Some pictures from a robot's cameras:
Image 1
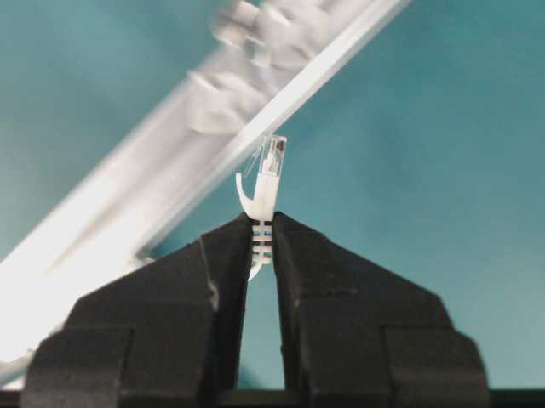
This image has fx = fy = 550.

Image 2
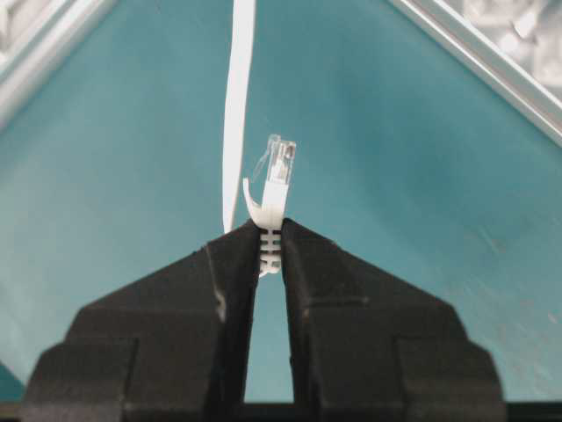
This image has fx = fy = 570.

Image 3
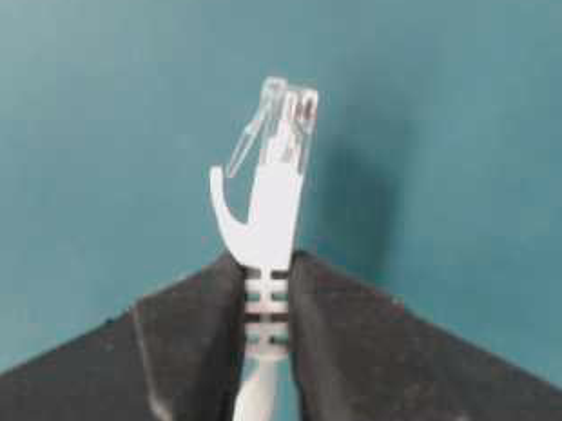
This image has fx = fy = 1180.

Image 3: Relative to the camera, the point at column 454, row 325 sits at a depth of 18 centimeters.
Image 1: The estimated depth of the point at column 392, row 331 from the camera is 8 centimeters.
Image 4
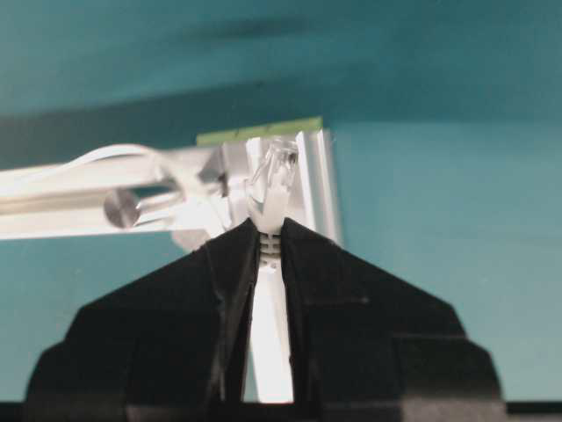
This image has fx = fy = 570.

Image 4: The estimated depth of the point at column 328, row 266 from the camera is 11 centimeters.
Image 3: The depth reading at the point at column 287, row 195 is 16 centimeters.
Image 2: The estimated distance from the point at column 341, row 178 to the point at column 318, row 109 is 3 centimeters.
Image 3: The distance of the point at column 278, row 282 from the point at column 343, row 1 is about 5 centimeters.
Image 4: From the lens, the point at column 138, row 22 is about 23 centimeters away.
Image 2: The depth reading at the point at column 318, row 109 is 23 centimeters.
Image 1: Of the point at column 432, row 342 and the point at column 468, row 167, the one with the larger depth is the point at column 468, row 167.
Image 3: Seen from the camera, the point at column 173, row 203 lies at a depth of 19 centimeters.
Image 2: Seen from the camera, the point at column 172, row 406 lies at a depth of 7 centimeters.
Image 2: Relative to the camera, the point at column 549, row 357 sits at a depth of 22 centimeters.
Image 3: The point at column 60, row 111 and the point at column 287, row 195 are 5 centimeters apart.
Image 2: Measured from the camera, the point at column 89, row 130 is 24 centimeters away.
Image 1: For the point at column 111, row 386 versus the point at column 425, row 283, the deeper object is the point at column 425, row 283.
